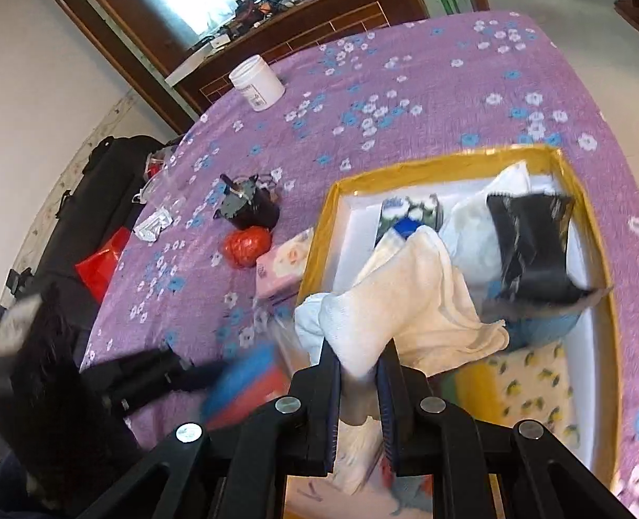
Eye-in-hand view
Find which of the spot at (285, 0) and the spot at (512, 424) lies farther from the camera.
[a] the spot at (512, 424)
[b] the spot at (285, 0)
-> b
In this picture, how far from the camera is the spot at (369, 395)?
[a] 10 centimeters
[b] 5 centimeters
-> a
Give me the range from the camera to the spot at (180, 283).
[a] 10 centimeters
[b] 21 centimeters
[c] 46 centimeters
[d] 99 centimeters
-> c
I'd like the distance from the camera to the spot at (129, 220).
[a] 131 centimeters
[b] 219 centimeters
-> a
